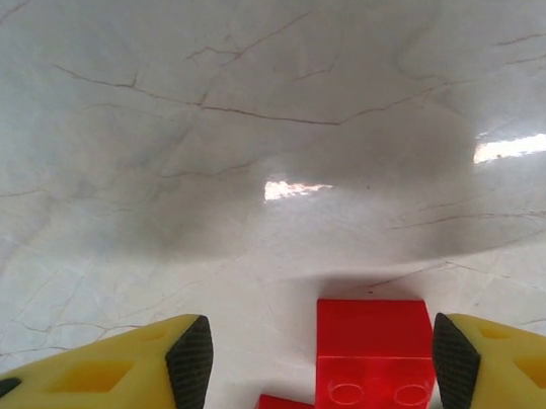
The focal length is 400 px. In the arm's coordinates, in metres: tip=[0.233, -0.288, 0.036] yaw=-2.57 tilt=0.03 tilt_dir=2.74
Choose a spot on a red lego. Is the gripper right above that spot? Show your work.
Red lego: at (375, 380)
Going straight down, the gripper lands at: (319, 277)
Gap right in the picture ≈ 0.014 m
Gap up in the picture ≈ -0.020 m
Picture right, in the arm's axes = (cos(yaw), sin(yaw)) = (cos(-2.57), sin(-2.57)) = (-0.841, -0.541)
Picture up, in the arm's axes = (-sin(yaw), cos(yaw)) = (0.541, -0.841)
Move = gap right * picture right + gap up * picture up = 0.014 * (-0.841, -0.541) + (-0.020) * (0.541, -0.841) = (-0.023, 0.009) m
Goal = tip + move = (0.233, -0.288) + (-0.023, 0.009) = (0.210, -0.279) m
Length of the move = sqrt((-0.023)^2 + 0.009^2) = 0.025 m
Lined up (within 0.02 m)? 0.025 >= 0.02, so no
